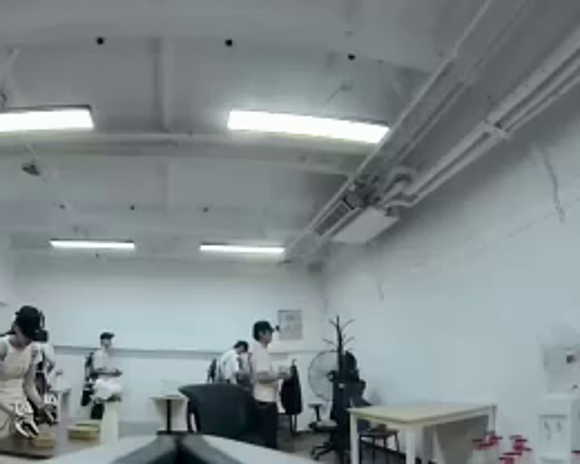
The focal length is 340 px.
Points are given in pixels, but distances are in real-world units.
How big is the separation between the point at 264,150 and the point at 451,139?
2040 mm

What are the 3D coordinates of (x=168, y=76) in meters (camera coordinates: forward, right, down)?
(2.803, -1.023, -1.436)

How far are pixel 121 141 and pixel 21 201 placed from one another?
238.6cm

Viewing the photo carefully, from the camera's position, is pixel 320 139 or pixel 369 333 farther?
pixel 369 333

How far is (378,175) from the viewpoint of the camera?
4222 millimetres

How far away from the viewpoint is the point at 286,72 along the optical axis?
3.173m

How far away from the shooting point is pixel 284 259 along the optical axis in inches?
253.90

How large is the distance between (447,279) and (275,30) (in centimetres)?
303.0

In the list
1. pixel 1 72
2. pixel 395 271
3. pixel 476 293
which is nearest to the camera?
pixel 1 72

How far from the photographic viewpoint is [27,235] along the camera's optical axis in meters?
4.787

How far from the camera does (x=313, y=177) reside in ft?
15.190

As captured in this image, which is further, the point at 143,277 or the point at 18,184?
the point at 143,277

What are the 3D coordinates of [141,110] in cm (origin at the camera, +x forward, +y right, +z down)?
(322.3, -148.3, -132.2)

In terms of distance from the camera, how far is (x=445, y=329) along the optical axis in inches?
145.77

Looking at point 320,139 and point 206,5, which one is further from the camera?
point 320,139

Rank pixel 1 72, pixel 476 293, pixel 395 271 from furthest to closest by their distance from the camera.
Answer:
pixel 395 271 → pixel 476 293 → pixel 1 72

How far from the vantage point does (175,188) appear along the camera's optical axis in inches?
175.89

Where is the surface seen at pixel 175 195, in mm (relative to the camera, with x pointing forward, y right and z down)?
(4590, -1597, -549)

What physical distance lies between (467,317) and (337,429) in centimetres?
195.6

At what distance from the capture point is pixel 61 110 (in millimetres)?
1935

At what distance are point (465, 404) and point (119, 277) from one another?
5.402m

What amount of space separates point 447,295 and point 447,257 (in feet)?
1.341

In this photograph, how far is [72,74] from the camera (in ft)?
8.510
